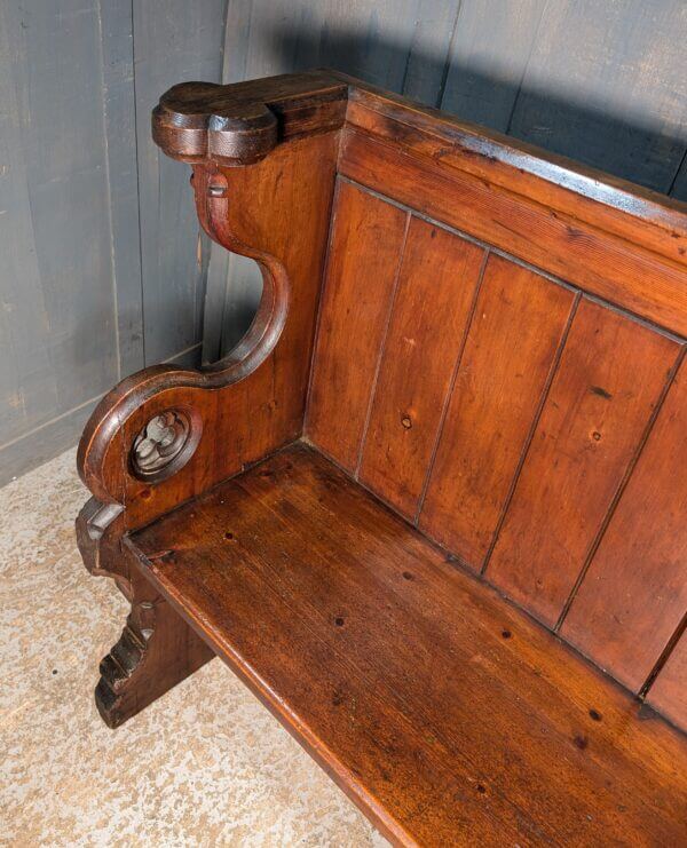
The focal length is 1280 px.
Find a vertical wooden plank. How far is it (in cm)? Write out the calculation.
Location: (578, 456)
Endpoints: (523, 604), (631, 321)
Size in pixels = √((631 − 523)² + (604 − 321)²) = 303 px
Physical size ≈ 37.3 cm
Distance = focal length × physical size / size in pixels = 1280 × 37.3 / 303 = 157.6 cm
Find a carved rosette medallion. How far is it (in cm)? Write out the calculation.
Location: (164, 445)
Endpoints: (137, 476), (189, 414)
Size in pixels = √((189 − 137)² + (476 − 414)²) = 81 px
Physical size ≈ 10.8 cm
Distance = focal length × physical size / size in pixels = 1280 × 10.8 / 81 = 170.7 cm
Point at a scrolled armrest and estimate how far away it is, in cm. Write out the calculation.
Location: (274, 354)
Endpoints: (154, 518), (294, 76)
Size in pixels = √((294 − 154)² + (518 − 76)²) = 464 px
Physical size ≈ 59.6 cm
Distance = focal length × physical size / size in pixels = 1280 × 59.6 / 464 = 164.4 cm
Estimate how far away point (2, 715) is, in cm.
198.0
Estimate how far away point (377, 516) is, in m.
1.82
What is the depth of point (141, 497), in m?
1.70
